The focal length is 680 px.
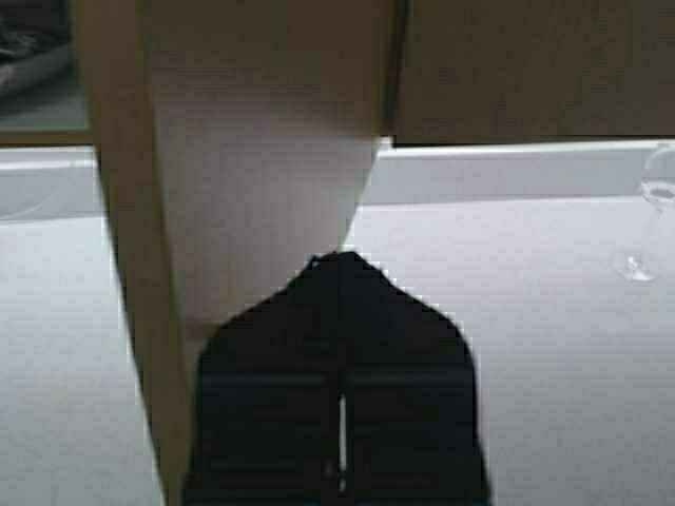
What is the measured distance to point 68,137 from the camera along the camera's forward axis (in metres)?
0.535
